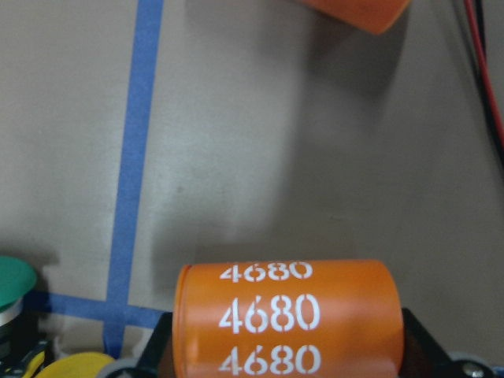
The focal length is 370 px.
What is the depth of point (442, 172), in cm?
16.2
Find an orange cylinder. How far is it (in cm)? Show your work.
Pixel: (293, 319)
Endpoints: (173, 319), (402, 319)
Apparent size = 402 − 173 = 229 px
Actual size ≈ 8.0 cm
Distance = focal length × actual size / apparent size = 370 × 8.0 / 229 = 12.9 cm
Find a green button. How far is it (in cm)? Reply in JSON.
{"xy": [18, 277], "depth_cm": 14.8}
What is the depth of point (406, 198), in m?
0.164
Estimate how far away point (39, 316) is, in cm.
16.9
